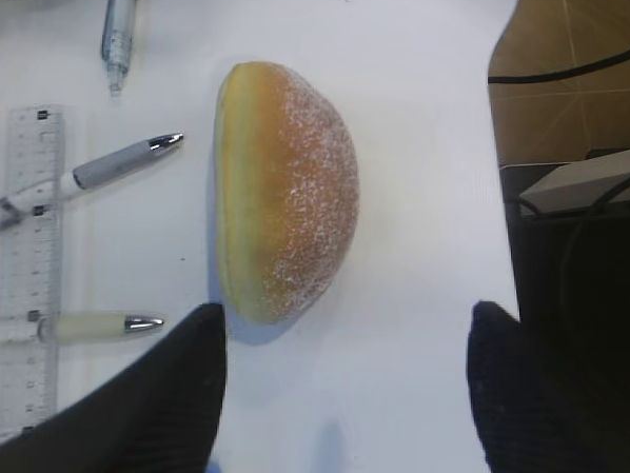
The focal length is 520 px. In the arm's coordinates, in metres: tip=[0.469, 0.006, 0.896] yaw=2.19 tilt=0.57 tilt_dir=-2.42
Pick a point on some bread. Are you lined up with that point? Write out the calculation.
Bread: at (282, 191)
Spot straight below the gripper: (361, 324)
Offset right in the image: about -0.029 m
Offset up in the image: about 0.053 m
Image right, in the arm's axes = (cos(yaw), sin(yaw)) = (cos(2.19), sin(2.19)) = (-0.580, 0.814)
Image up, in the arm's axes = (-sin(yaw), cos(yaw)) = (-0.814, -0.580)
Move = offset right * image right + offset up * image up = -0.029 * (-0.580, 0.814) + 0.053 * (-0.814, -0.580) = (-0.026, -0.054) m
New position = tip + move = (0.469, 0.006) + (-0.026, -0.054) = (0.443, -0.048) m
Length of the move = sqrt((-0.026)^2 + (-0.054)^2) = 0.060 m
Lined up (within 0.02 m)? 0.060 >= 0.02, so no
